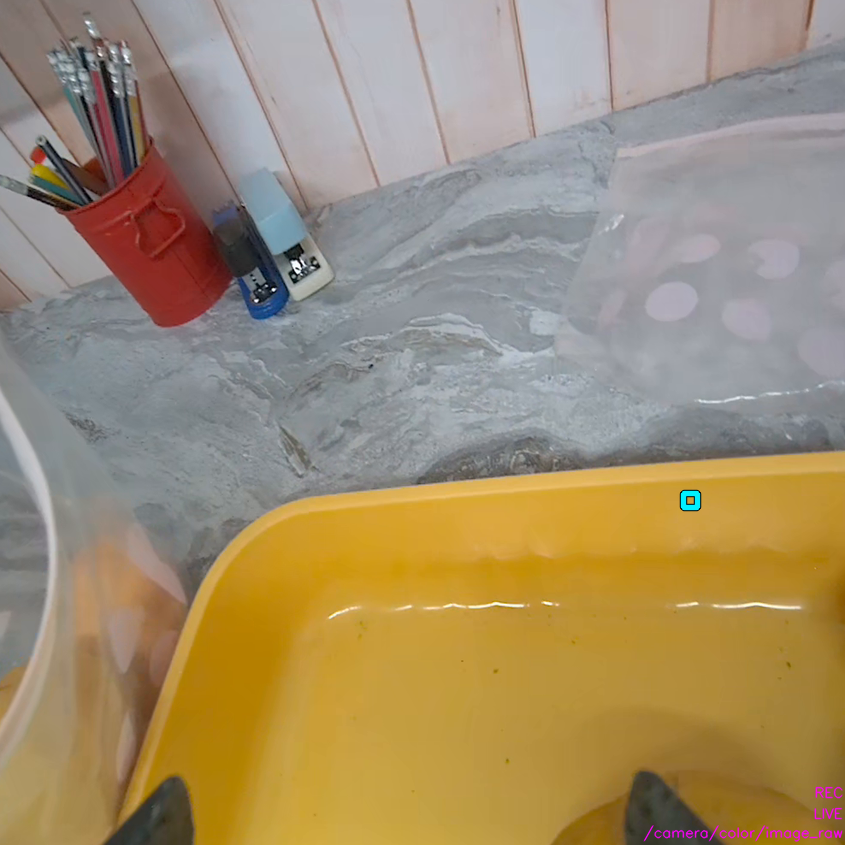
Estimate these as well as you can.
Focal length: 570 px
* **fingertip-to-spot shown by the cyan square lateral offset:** Right 0.105 meters
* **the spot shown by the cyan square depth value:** 0.219 meters
